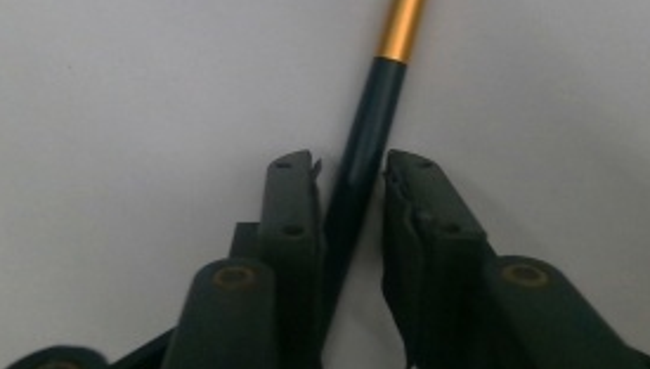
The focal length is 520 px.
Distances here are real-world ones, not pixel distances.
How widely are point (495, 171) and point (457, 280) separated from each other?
0.153ft

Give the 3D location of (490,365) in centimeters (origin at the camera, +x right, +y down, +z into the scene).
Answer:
(2.2, 2.4, 7.0)

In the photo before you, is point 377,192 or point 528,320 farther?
point 377,192

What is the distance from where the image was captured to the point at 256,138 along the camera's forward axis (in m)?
0.112

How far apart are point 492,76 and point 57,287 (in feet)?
0.347

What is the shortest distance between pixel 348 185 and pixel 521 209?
42mm

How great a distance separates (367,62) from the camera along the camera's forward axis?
11.2 cm

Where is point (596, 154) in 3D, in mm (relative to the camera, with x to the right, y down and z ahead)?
(59, -7, 114)

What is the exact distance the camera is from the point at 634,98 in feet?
0.373

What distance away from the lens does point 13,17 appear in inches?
4.28

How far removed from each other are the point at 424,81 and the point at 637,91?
0.047 meters

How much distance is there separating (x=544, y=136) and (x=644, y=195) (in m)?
0.025

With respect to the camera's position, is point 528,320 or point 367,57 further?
point 367,57

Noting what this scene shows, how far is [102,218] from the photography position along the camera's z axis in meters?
0.111

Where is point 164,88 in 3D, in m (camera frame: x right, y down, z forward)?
(-0.035, -0.021, 0.110)

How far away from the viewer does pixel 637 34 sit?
4.46 inches

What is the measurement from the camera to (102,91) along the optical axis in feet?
0.361

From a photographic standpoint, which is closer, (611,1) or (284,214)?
(284,214)

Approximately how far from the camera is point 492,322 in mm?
67

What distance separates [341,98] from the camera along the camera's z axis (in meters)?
0.112

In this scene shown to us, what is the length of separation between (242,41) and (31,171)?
54 mm
